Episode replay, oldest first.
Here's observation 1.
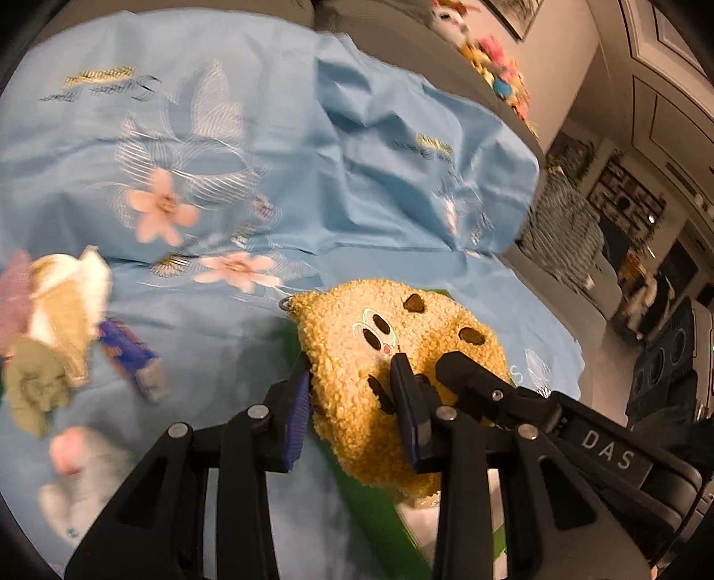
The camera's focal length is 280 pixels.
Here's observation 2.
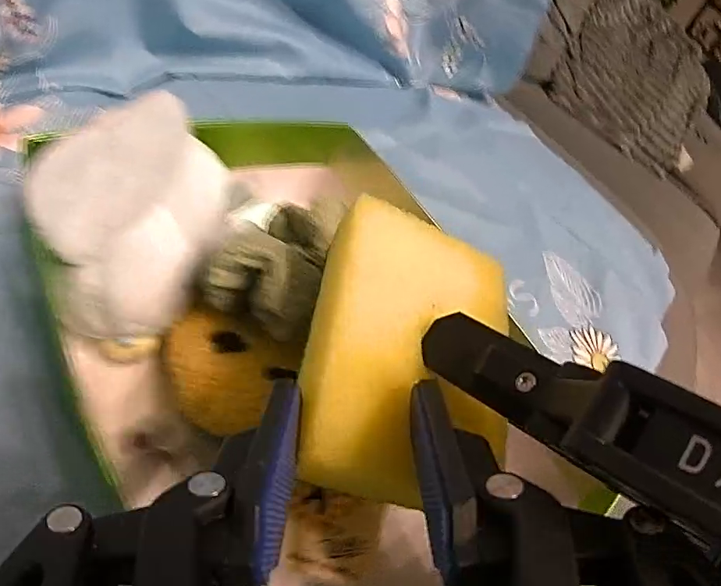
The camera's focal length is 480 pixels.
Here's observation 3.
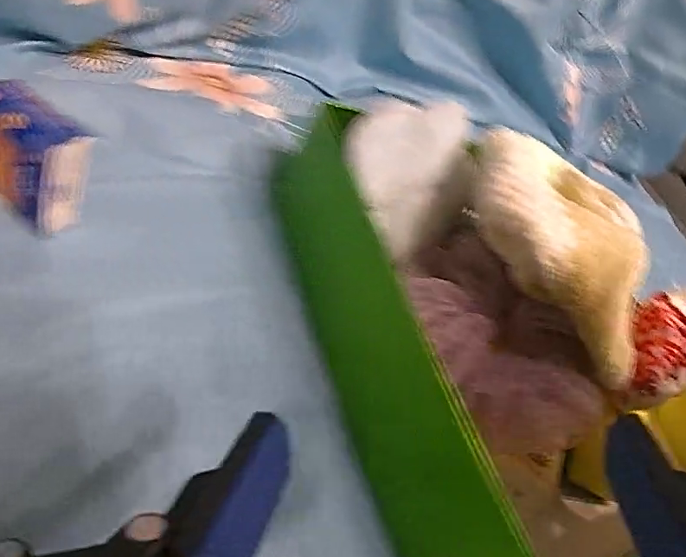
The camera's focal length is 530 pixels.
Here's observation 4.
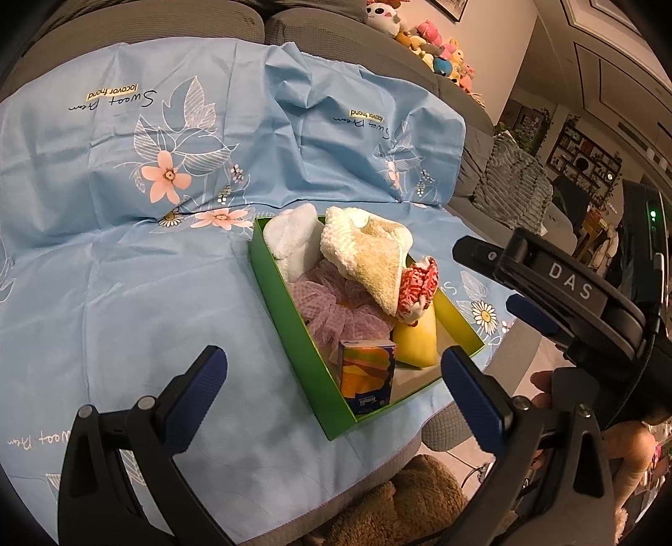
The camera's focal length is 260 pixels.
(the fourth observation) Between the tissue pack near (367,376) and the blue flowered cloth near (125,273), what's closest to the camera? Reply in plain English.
Comparing the tissue pack near (367,376) with the blue flowered cloth near (125,273), the nearer to the camera is the tissue pack.

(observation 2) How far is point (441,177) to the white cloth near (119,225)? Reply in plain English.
The 3D distance between point (441,177) and the white cloth near (119,225) comes to 33.1 cm.

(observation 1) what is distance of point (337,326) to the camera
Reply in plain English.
Point (337,326) appears at a camera distance of 12.0 cm.

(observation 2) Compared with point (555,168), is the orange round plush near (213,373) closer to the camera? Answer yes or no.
Yes.

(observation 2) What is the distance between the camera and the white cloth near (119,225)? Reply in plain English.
The distance from the camera to the white cloth near (119,225) is 16.4 cm.

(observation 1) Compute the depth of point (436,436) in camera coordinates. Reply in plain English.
The camera sees point (436,436) at a depth of 7.0 cm.

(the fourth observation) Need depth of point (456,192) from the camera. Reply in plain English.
Point (456,192) has a depth from the camera of 98.5 cm.

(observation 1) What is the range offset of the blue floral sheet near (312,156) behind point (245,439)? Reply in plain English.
Along the viewing axis, the blue floral sheet near (312,156) lies beyond point (245,439) by 29.0 cm.

